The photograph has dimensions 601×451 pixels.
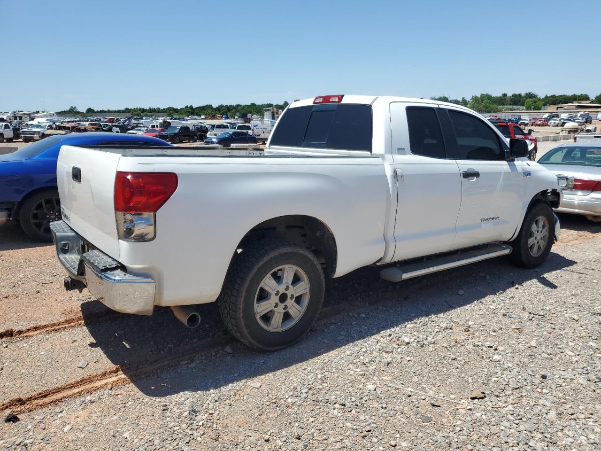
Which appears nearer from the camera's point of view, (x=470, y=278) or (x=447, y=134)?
(x=447, y=134)

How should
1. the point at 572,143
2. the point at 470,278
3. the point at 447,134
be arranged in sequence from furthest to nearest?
the point at 572,143
the point at 470,278
the point at 447,134

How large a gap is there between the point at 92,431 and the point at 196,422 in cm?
61

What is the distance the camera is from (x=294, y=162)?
3598mm

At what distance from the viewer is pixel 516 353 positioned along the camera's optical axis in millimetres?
3805

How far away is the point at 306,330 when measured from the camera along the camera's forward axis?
12.7 feet

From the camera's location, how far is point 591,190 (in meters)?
8.29

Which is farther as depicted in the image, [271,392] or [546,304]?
[546,304]

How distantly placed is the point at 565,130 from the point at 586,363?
59703 mm

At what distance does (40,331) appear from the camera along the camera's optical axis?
13.3ft

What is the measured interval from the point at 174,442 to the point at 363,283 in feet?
10.1

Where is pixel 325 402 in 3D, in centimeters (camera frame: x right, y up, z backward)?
(16, -117, -310)

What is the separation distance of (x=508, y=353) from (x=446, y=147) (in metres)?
2.10

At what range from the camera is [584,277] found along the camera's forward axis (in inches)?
227

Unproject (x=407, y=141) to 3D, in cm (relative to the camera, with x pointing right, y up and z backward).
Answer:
(101, 79, -441)

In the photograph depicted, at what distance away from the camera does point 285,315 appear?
3.81 meters

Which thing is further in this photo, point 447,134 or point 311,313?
point 447,134

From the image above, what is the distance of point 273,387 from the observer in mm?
3273

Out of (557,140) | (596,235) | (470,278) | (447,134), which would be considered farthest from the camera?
(557,140)

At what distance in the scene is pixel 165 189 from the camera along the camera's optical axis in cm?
297

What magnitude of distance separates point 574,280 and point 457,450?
3.84m

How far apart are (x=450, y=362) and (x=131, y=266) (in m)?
2.48

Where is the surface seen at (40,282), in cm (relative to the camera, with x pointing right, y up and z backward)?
(-294, -64, -529)
